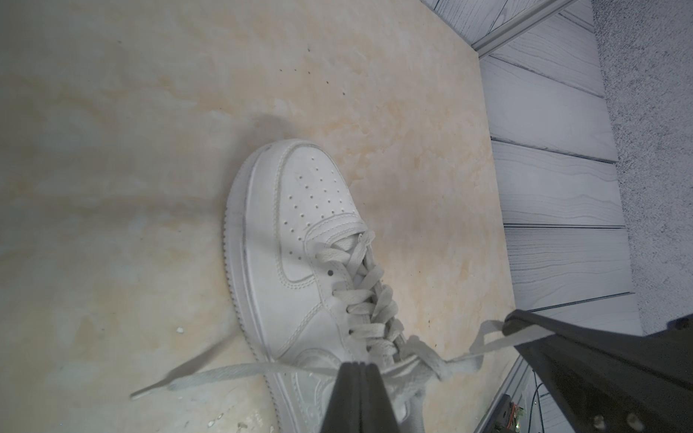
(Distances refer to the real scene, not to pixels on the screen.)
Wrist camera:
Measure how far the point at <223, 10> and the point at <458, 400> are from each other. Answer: 53.0cm
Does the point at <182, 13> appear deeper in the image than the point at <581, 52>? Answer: no
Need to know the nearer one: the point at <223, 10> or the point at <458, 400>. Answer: the point at <223, 10>
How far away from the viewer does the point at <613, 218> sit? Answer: 51.6cm
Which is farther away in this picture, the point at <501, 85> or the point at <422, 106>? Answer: the point at <501, 85>
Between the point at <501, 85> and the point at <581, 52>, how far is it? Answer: 14.6cm
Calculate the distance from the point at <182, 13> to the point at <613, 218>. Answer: 77.1cm
